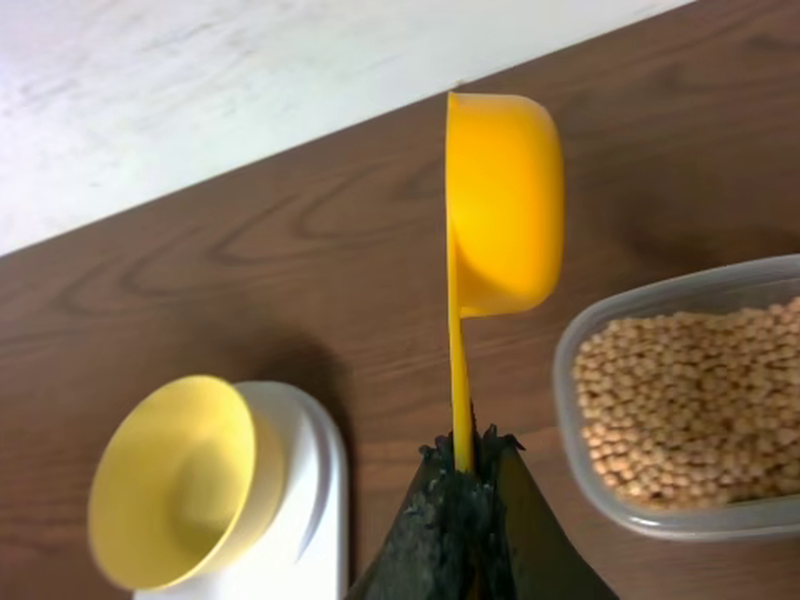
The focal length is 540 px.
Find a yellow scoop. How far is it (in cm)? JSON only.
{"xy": [502, 144], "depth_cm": 11.6}
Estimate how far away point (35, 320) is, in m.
0.560
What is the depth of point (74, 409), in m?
0.482
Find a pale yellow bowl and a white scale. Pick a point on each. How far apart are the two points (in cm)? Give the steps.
Pale yellow bowl: pixel (187, 480), depth ≈ 35.4 cm
White scale: pixel (295, 564), depth ≈ 32.2 cm
Offset across the image ≈ 9.0 cm
Depth offset = 35.4 - 32.2 = 3.2 cm
Total distance = √(offset across the image² + depth offset²) = √(9.0² + 3.2²) = 9.6 cm
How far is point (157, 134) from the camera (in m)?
0.517
